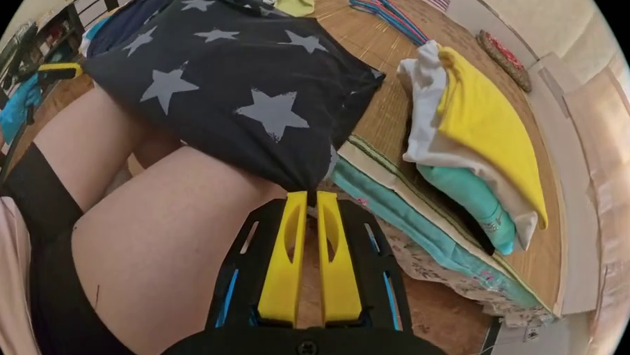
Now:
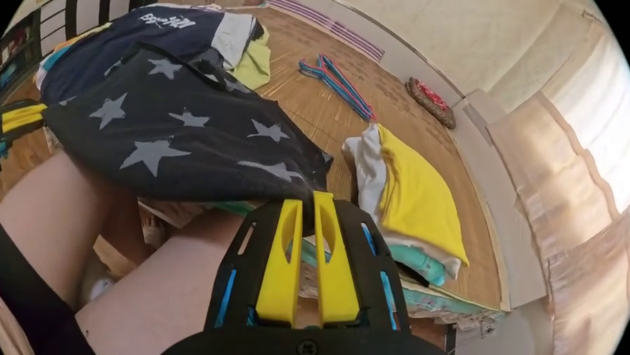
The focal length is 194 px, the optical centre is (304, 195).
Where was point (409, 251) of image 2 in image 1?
[477, 186]
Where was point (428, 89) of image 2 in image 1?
[501, 44]
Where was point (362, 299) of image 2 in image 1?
on the gripper
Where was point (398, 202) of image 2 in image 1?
[462, 107]
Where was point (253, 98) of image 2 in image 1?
[290, 18]
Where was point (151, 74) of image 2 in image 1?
[183, 10]
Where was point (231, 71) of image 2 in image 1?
[271, 4]
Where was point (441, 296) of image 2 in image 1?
[503, 273]
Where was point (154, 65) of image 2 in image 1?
[186, 4]
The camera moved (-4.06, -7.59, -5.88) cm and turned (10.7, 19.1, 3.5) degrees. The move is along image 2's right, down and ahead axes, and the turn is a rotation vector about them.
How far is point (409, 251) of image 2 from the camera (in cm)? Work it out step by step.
Match in image 1: (477, 186)
Lens distortion: too large to triangulate
Depth by eye ≈ 29.6 cm
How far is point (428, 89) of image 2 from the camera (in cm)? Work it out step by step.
Match in image 1: (501, 44)
Lens distortion: too large to triangulate
Depth by eye ≈ 149.6 cm
